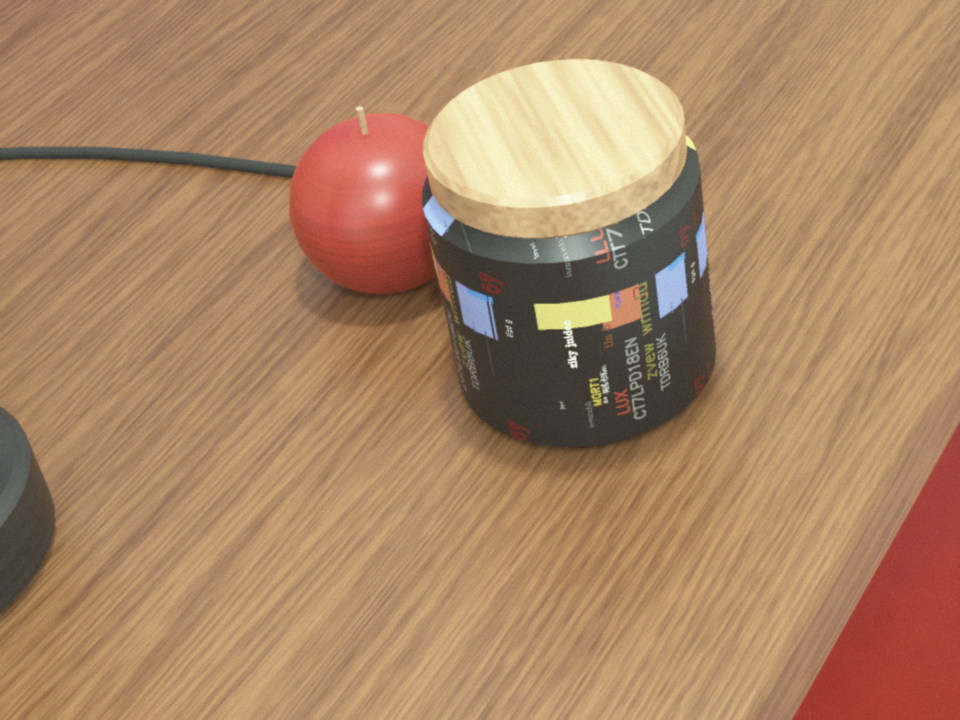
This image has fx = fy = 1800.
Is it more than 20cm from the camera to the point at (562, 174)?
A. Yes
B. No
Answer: A. Yes
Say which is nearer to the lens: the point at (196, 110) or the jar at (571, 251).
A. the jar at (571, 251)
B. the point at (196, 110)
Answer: A. the jar at (571, 251)
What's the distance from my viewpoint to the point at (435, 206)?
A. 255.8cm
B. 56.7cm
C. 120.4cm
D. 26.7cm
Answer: B. 56.7cm
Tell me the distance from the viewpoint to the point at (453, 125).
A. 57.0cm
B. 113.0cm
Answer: A. 57.0cm
